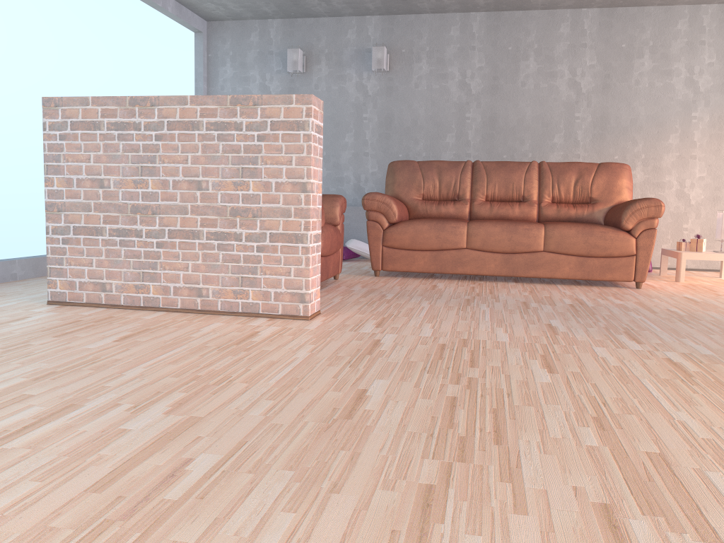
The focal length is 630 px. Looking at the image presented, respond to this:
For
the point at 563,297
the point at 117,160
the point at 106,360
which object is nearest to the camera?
the point at 106,360

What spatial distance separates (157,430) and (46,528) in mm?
463

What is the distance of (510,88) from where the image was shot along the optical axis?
6.20 metres

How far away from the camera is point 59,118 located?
3150 millimetres

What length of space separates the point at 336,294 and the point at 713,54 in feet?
14.7

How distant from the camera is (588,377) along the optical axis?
2101mm

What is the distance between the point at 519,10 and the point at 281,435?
5.71 m

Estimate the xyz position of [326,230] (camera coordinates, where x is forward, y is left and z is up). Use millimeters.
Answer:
(4093, 233, 270)

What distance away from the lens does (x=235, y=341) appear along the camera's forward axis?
2.51 m

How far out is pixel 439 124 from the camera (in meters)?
6.36

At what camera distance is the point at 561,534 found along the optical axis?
108 cm

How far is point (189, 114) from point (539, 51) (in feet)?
13.9

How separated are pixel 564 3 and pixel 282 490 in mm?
5847

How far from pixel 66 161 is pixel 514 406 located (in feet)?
8.38

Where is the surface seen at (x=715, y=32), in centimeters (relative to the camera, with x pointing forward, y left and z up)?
(580, -326, 221)

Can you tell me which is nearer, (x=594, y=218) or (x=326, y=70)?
(x=594, y=218)

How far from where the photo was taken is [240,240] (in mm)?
3028

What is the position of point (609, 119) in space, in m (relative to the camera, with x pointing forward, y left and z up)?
(6.05, -2.38, 1.47)

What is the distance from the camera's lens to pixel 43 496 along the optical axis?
1.17 m

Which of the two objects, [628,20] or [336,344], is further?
[628,20]

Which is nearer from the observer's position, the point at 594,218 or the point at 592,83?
the point at 594,218

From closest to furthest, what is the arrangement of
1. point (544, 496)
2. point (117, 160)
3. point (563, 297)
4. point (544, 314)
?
point (544, 496)
point (117, 160)
point (544, 314)
point (563, 297)

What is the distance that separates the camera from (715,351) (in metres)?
2.55
